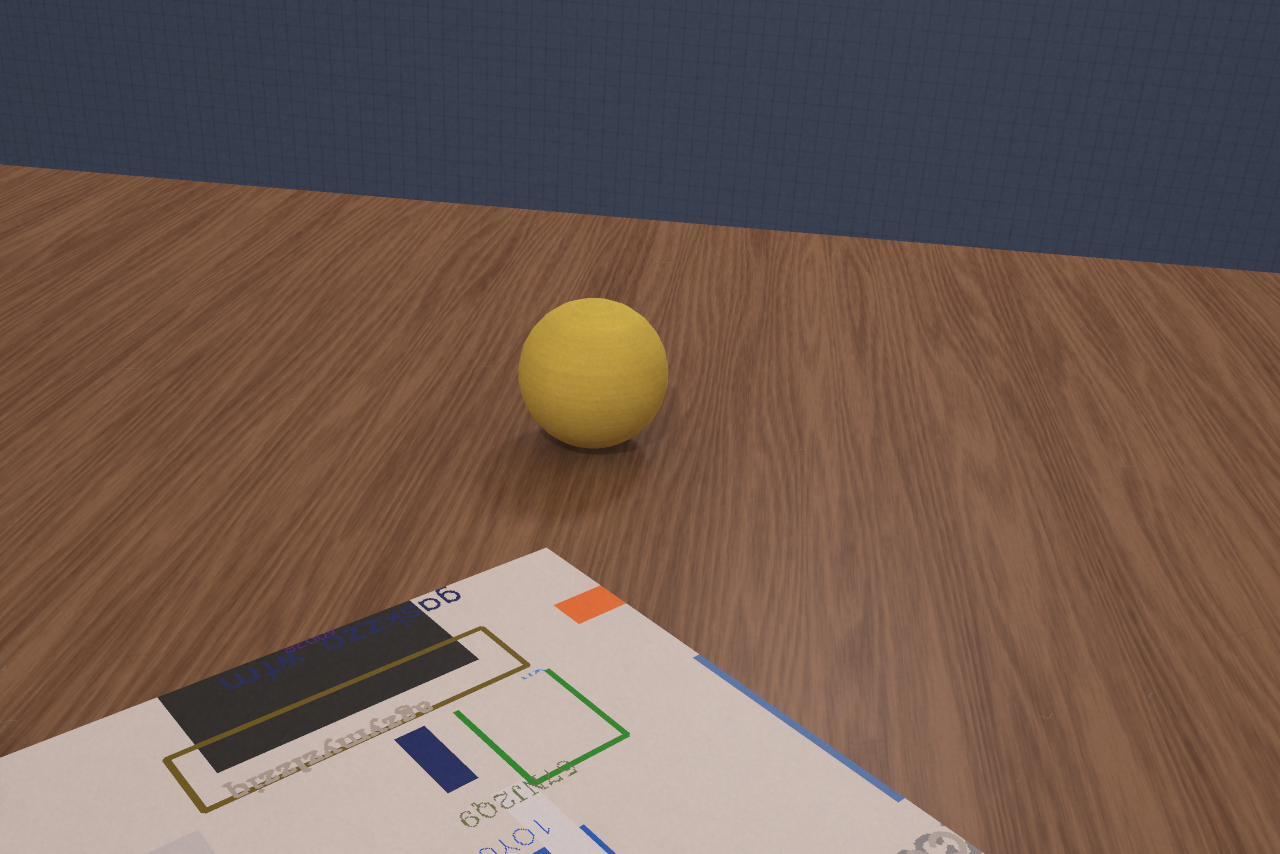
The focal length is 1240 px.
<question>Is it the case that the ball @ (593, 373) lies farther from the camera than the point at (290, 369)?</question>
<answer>no</answer>
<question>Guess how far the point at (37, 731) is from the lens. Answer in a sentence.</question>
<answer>I'd say 9.4 inches.</answer>
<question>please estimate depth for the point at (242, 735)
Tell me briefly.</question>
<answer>Close to 8.4 inches.</answer>
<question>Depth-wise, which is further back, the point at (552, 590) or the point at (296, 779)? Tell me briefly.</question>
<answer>the point at (552, 590)</answer>
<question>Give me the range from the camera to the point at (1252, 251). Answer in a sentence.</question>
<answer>It's roughly 96.1 inches from the lens.</answer>
